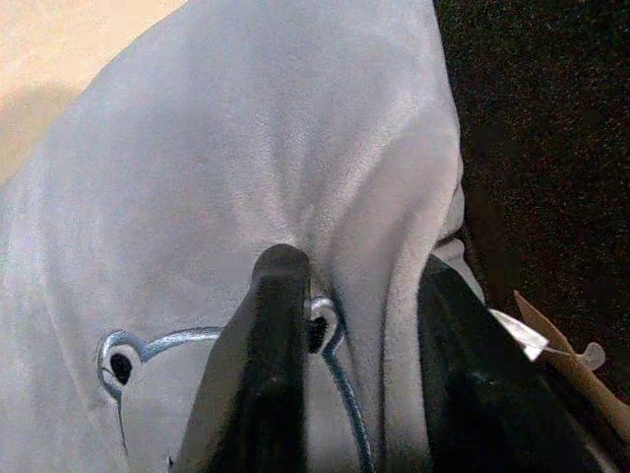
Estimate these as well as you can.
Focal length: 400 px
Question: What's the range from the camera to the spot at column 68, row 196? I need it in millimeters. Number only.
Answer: 125

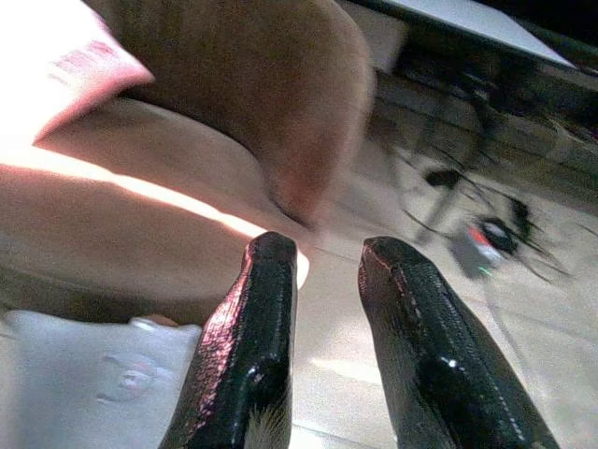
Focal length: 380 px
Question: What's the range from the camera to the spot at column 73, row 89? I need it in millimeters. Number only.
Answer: 671

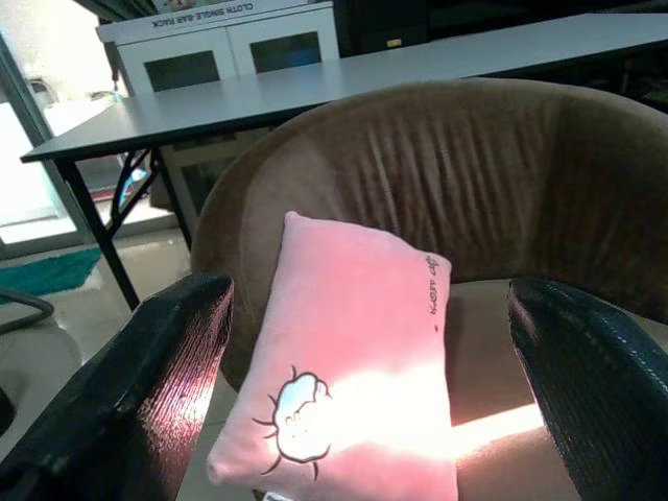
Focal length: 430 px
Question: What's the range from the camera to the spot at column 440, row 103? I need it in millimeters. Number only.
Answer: 801

